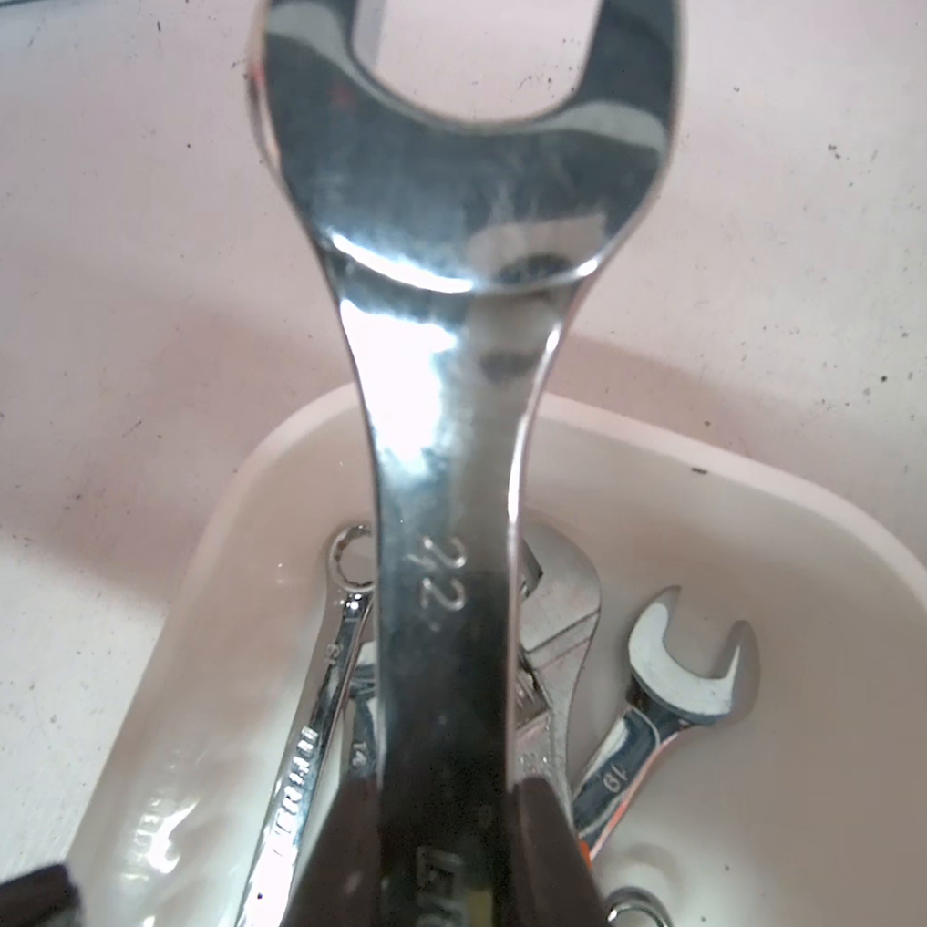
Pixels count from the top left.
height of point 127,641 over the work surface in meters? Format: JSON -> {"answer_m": 0.00}
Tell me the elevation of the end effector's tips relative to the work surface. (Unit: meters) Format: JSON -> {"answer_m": 0.09}
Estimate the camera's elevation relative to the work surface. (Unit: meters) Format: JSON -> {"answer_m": 0.19}
